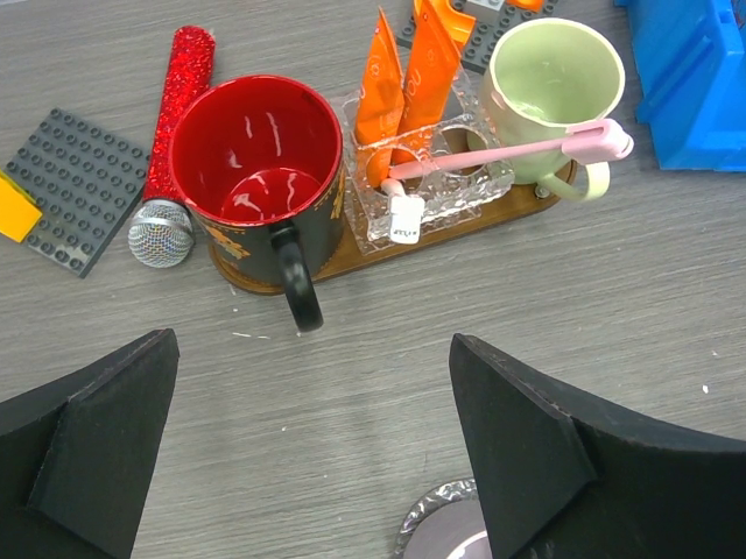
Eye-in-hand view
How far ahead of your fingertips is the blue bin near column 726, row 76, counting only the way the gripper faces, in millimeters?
245
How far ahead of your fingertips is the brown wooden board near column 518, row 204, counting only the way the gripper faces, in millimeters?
219
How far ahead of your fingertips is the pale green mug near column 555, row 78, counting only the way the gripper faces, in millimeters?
277
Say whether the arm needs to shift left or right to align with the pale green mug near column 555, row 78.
right
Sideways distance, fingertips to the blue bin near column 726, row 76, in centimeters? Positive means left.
-28.3
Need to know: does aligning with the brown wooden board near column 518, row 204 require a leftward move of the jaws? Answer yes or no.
no
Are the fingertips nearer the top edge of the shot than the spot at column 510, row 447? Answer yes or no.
yes
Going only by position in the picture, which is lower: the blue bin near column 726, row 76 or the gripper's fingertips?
the gripper's fingertips
